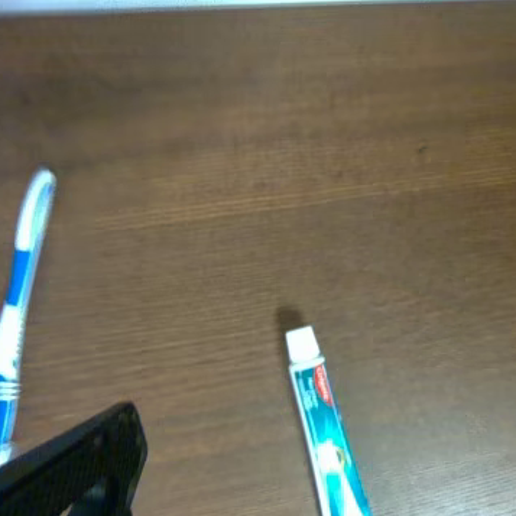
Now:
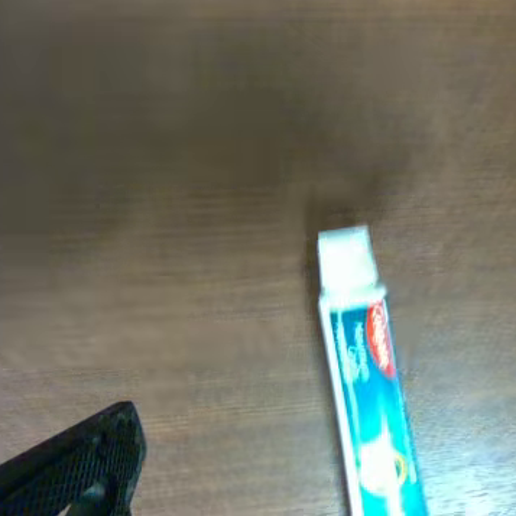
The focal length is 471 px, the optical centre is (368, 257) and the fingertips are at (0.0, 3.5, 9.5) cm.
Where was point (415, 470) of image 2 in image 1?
[350, 458]
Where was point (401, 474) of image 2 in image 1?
[341, 460]
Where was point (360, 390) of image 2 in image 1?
[315, 414]
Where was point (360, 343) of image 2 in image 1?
[312, 388]
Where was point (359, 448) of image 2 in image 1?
[317, 447]
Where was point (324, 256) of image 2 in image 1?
[289, 342]
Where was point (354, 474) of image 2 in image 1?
[316, 464]
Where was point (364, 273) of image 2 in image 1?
[313, 350]
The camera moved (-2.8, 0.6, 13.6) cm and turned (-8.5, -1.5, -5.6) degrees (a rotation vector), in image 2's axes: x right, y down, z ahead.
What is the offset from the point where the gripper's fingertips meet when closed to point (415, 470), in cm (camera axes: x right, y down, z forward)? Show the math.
Same point in image 1: (350, 458)
Lens distortion: small
Without the rotation = (350, 458) rotated by (8.5, 1.5, 5.6) degrees = (348, 378)
Disparity in y = 378 - 470 = -92 px
Pixels from centre = 378 - 257 = 121 px
Depth = (focal length × move down - pixels from centre × move ahead) / disparity = (471 × 0.6 - 121 × 13.6) / (-92) = (282.6 - 1645.6) / (-92) = -1363 / (-92) = 14.8 cm
Right of the camera = (x - centre x) × depth / focal length = (415 - 368) × 14.8 / 471 = 1.5 cm
Down from the camera = (y - centre y) × depth / focal length = (470 - 257) × 14.8 / 471 = 6.7 cm
Offset = (right, down, depth) - fingertips = (1.5, 6.7, 14.8) - (0.0, 3.5, 9.5) = (1.5, 3.2, 5.3) cm
If I closed now, would that point be between the fingertips? no
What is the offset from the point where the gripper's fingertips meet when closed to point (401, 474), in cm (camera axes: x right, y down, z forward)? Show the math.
Same point in image 1: (341, 460)
Lens distortion: small
Without the rotation = (341, 460) rotated by (8.5, 1.5, 5.6) degrees = (339, 379)
Disparity in y = 379 - 474 = -95 px
Pixels from centre = 379 - 257 = 122 px
Depth = (focal length × move down - pixels from centre × move ahead) / disparity = (471 × 0.6 - 122 × 13.6) / (-95) = (282.6 - 1659.2) / (-95) = -1376.6 / (-95) = 14.5 cm
Right of the camera = (x - centre x) × depth / focal length = (401 - 368) × 14.5 / 471 = 1.0 cm
Down from the camera = (y - centre y) × depth / focal length = (474 - 257) × 14.5 / 471 = 6.7 cm
Offset = (right, down, depth) - fingertips = (1.0, 6.7, 14.5) - (0.0, 3.5, 9.5) = (1.0, 3.2, 5.0) cm
If I closed now, would that point be between the fingertips? no
